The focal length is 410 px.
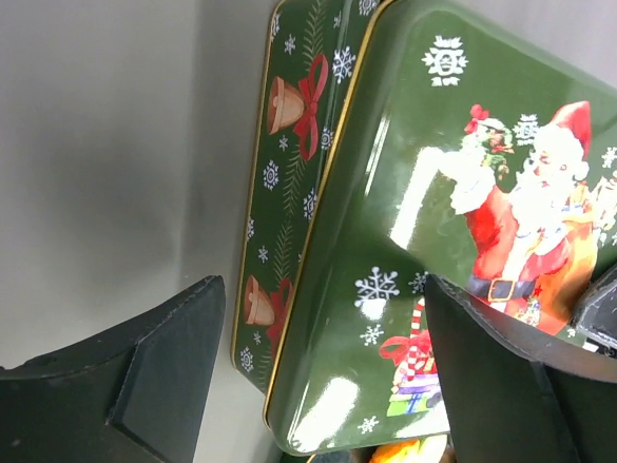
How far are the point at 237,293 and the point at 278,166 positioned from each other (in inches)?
2.45

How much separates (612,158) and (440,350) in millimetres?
122

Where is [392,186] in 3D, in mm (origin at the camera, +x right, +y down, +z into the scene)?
(27, -14, 129)

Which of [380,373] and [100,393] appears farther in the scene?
[380,373]

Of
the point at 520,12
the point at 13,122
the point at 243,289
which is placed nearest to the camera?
the point at 13,122

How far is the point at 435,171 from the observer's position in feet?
0.438

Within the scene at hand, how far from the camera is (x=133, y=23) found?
0.427 feet

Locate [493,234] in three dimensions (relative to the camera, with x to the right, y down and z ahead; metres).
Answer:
(0.071, 0.001, 0.156)

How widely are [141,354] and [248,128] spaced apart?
10.5cm

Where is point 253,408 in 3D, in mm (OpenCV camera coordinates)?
(-28, 89, 207)

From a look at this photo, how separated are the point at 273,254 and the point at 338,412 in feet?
0.210

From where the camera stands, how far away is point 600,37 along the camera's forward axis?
37.8cm

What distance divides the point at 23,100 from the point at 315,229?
3.65 inches

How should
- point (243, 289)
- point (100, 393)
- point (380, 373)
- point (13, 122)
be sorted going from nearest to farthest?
point (100, 393)
point (13, 122)
point (380, 373)
point (243, 289)

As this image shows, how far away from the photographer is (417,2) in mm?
115

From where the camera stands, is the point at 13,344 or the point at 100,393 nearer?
the point at 100,393

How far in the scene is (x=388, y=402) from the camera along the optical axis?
0.163m

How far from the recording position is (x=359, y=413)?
0.158 metres

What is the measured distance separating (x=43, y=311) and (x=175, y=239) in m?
0.048

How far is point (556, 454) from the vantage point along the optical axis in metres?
0.064

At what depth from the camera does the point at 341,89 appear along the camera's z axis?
0.426ft

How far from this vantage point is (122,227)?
144 mm

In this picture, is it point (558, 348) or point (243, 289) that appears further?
point (243, 289)
